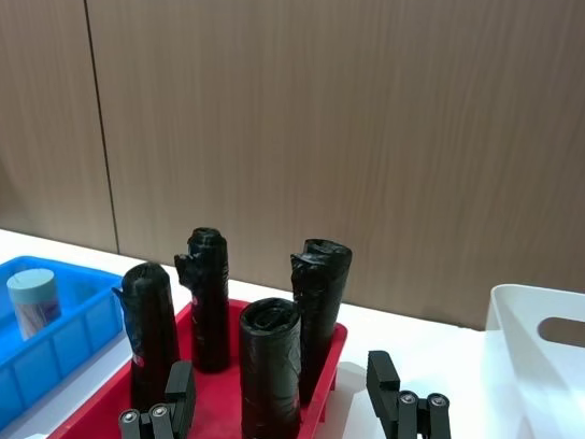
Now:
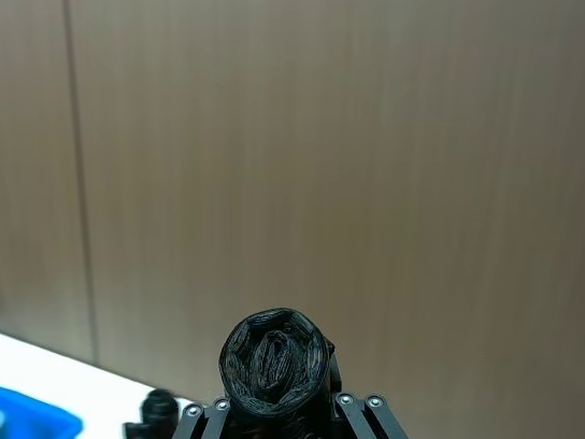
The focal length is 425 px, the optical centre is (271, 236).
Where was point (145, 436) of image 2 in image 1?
[196, 265]
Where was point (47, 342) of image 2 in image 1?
[68, 236]
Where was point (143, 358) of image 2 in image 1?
[166, 241]
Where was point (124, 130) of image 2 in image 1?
[140, 5]
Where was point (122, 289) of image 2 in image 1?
[142, 174]
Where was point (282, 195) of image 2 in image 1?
[304, 60]
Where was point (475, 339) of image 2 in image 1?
[486, 186]
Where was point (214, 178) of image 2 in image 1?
[236, 48]
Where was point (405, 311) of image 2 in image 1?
[422, 166]
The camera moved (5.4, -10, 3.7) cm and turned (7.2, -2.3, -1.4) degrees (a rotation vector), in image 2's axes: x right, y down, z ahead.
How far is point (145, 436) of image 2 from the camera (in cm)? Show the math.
In image 1: (196, 265)
Lens distortion: small
Without the rotation = (196, 265) rotated by (-7.2, 2.3, 1.4) degrees = (211, 317)
Parallax in y = 317 - 436 = -119 px
Pixels from centre = 317 - 236 = 81 px
Depth = (focal length * move down - pixels from centre * move ahead) / parallax = (425 * (-10) - 81 * 3.7) / (-119) = (-4250 - 299.7) / (-119) = -4549.7 / (-119) = 38.2 cm
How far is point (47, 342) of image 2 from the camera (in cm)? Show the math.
In image 1: (68, 236)
Lens distortion: small
Without the rotation = (68, 236) rotated by (-7.2, 2.3, 1.4) degrees = (87, 284)
Parallax in y = 284 - 342 = -58 px
Pixels from centre = 284 - 236 = 48 px
Depth = (focal length * move down - pixels from centre * move ahead) / parallax = (425 * (-10) - 48 * 3.7) / (-58) = (-4250 - 177.6) / (-58) = -4427.6 / (-58) = 76.3 cm
